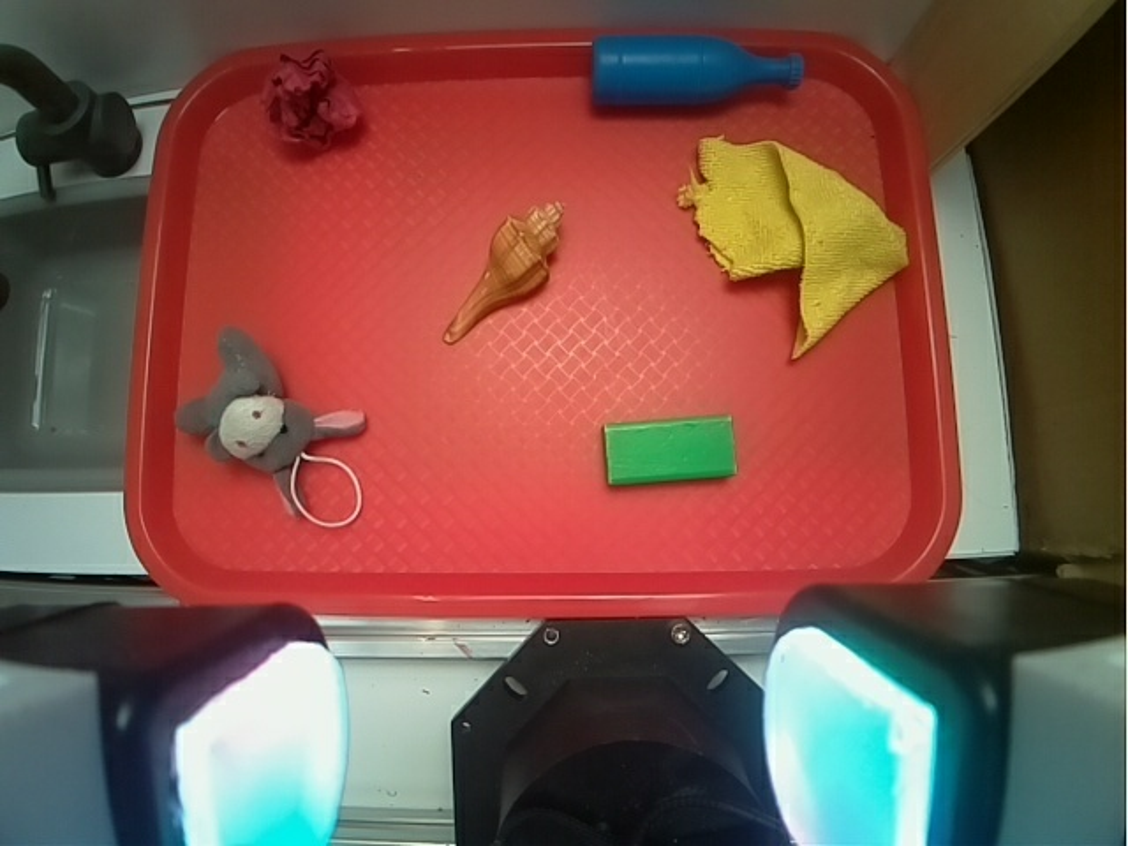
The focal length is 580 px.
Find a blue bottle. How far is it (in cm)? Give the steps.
Position in the image: (691, 71)
Endpoints: (593, 71), (802, 71)
Size in the image = 802 - 593 = 209 px
Physical size ≈ 10.7 cm
Depth = focal length · physical size / size in the image = 580 · 10.7 / 209 = 29.7 cm
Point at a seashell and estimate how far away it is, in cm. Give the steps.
Position in the image: (506, 270)
Endpoints: (486, 264), (537, 290)
Size in the image = √((537 - 486)² + (290 - 264)²) = 57 px
Physical size ≈ 2.8 cm
Depth = focal length · physical size / size in the image = 580 · 2.8 / 57 = 28.5 cm
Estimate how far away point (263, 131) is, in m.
0.310
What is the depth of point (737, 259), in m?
0.285
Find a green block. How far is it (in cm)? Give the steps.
Position in the image: (668, 452)
Endpoints: (604, 456), (734, 446)
Size in the image = √((734 - 604)² + (456 - 446)²) = 130 px
Physical size ≈ 6.2 cm
Depth = focal length · physical size / size in the image = 580 · 6.2 / 130 = 27.7 cm
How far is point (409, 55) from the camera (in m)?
0.300
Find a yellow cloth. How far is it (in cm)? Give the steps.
Position in the image: (792, 226)
Endpoints: (712, 138), (856, 302)
Size in the image = √((856 - 712)² + (302 - 138)²) = 218 px
Physical size ≈ 11.1 cm
Depth = focal length · physical size / size in the image = 580 · 11.1 / 218 = 29.5 cm
